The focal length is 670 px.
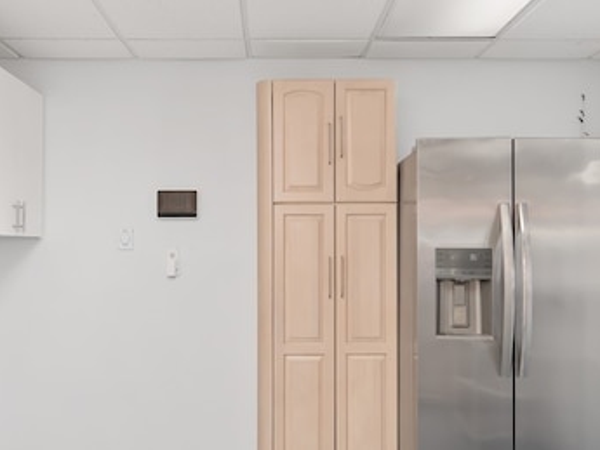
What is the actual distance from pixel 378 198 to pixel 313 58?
3.06 feet

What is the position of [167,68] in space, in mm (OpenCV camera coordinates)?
(-748, -878, 3811)

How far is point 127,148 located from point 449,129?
1.83 metres

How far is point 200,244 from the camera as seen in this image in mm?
3780

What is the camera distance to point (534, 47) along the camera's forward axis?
3.66 meters

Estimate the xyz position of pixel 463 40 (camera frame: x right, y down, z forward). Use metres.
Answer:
(0.83, -0.94, 3.54)

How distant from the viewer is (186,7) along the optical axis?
3029 millimetres

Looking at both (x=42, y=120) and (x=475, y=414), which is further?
(x=42, y=120)

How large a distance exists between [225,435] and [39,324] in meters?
1.22

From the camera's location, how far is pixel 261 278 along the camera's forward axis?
3473mm

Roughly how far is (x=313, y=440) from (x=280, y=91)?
1.79 metres

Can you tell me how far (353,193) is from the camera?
11.4 feet

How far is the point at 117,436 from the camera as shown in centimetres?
370

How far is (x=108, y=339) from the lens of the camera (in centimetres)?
373

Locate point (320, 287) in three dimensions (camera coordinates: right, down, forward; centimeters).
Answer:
(10, 32, 344)

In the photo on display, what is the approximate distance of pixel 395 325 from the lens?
343 cm

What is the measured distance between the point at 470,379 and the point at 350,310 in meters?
0.70

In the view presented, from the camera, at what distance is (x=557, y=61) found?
3925mm

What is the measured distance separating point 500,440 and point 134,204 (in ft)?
7.42

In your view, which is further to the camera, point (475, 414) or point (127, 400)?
point (127, 400)

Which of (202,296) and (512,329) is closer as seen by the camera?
(512,329)
